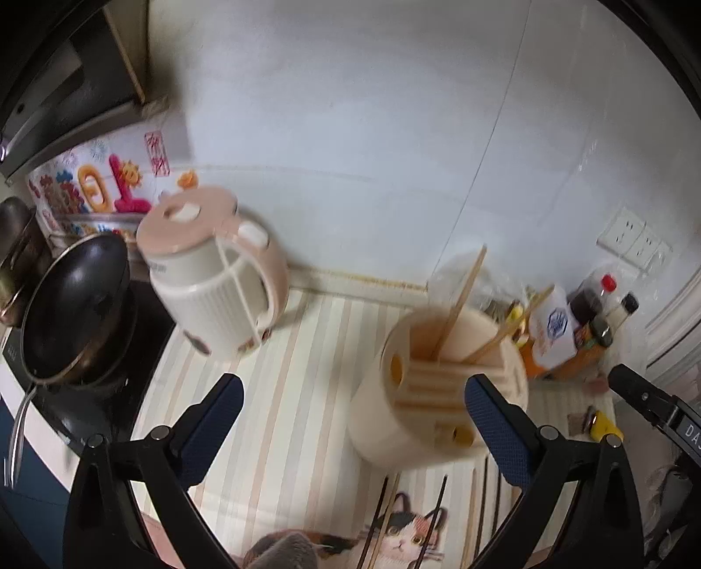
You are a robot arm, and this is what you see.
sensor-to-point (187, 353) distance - 15.3 inches
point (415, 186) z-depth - 12.8 inches
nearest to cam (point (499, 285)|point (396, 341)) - Point (396, 341)
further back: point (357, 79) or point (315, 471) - Point (315, 471)
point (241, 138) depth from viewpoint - 11.4 inches
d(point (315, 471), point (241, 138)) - 18.2 inches
